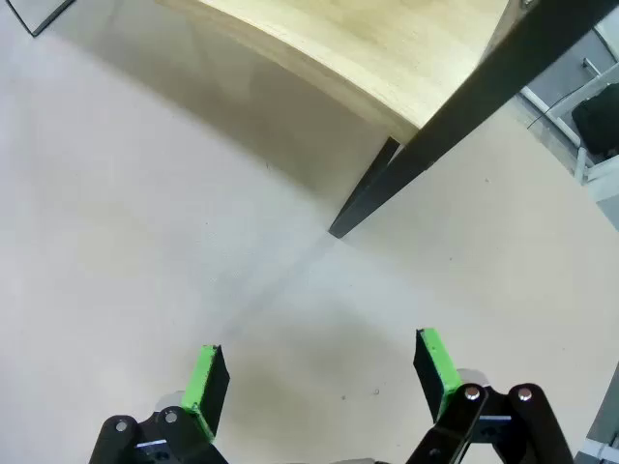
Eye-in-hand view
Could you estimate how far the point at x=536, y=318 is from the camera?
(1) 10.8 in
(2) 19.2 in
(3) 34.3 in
1
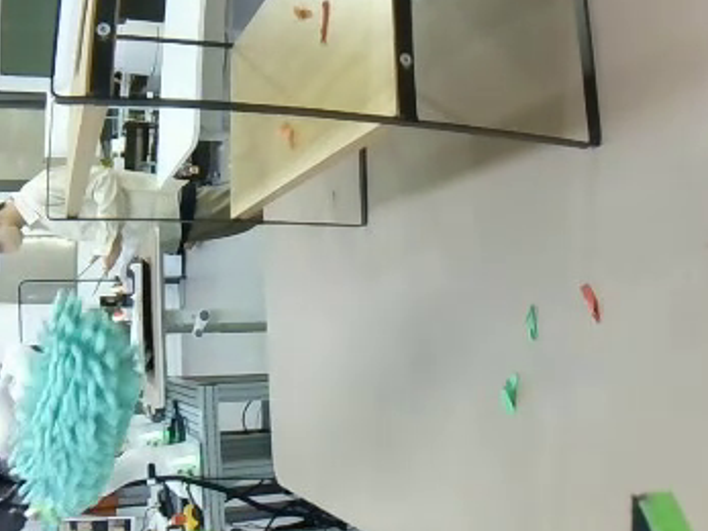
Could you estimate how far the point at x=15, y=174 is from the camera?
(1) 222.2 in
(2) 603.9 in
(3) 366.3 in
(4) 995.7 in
1
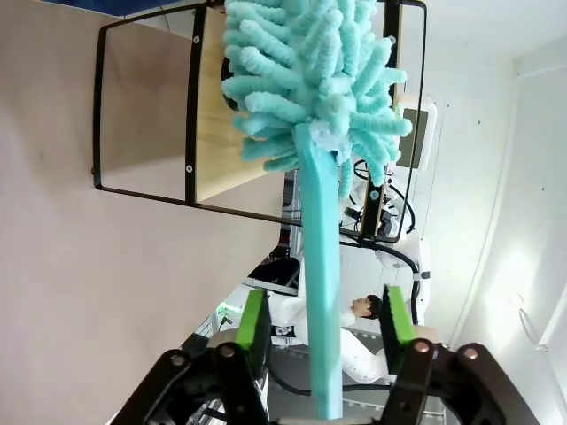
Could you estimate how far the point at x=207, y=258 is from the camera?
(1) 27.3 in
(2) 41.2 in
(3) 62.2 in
1
